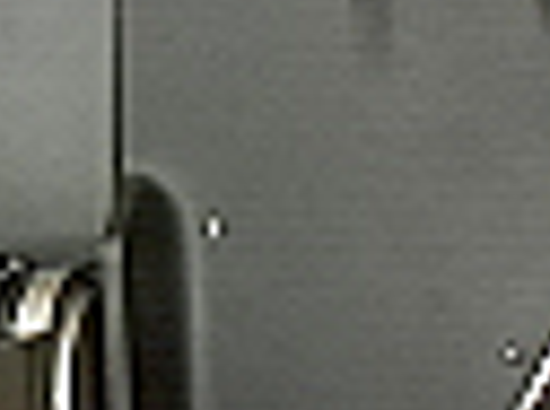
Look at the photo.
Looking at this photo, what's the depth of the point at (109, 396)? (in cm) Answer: 37.5 cm
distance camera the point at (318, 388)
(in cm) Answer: 40.8 cm
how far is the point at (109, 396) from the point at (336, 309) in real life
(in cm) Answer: 12.2 cm
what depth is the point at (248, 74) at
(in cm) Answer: 43.3 cm
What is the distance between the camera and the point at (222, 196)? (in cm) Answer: 42.5 cm
